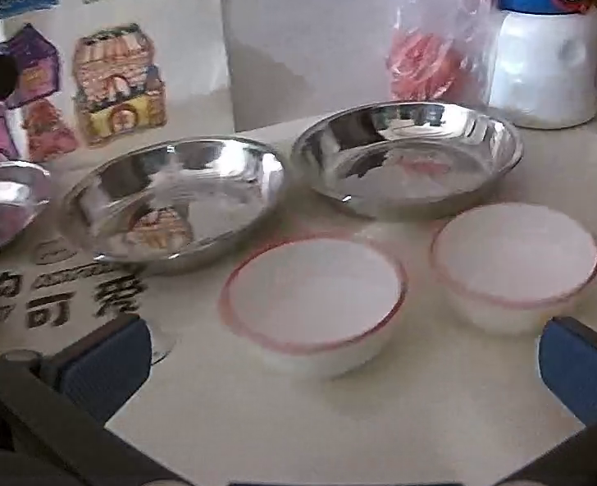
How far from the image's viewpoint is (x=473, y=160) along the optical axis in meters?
0.438

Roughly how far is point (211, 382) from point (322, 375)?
0.058m

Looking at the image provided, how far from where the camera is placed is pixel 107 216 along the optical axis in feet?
1.349

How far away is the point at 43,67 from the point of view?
1.528 feet

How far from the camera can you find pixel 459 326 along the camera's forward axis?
30.2cm

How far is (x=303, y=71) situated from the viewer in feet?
1.750

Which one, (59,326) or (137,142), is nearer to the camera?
(59,326)

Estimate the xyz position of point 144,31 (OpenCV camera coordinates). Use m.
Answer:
(-0.132, -0.174, 0.477)

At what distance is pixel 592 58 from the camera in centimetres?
42.7

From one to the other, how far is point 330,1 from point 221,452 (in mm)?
398

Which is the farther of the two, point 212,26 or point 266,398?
point 212,26

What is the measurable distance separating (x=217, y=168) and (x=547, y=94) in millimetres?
264

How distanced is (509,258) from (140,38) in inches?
13.67

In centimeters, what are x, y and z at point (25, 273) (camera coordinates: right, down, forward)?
(-18.9, 2.5, 39.1)

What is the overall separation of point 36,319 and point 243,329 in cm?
15.5

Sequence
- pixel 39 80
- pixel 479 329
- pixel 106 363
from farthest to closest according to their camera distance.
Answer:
pixel 39 80
pixel 479 329
pixel 106 363

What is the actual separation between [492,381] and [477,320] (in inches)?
1.22

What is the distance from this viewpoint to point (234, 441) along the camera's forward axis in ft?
0.863

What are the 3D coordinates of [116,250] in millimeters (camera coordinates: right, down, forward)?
(-113, 6, 366)

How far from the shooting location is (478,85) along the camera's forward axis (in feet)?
1.583

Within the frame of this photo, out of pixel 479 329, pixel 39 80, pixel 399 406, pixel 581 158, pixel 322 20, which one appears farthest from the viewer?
pixel 322 20

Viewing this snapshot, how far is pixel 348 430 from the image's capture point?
0.850 ft

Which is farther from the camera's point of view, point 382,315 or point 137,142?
point 137,142
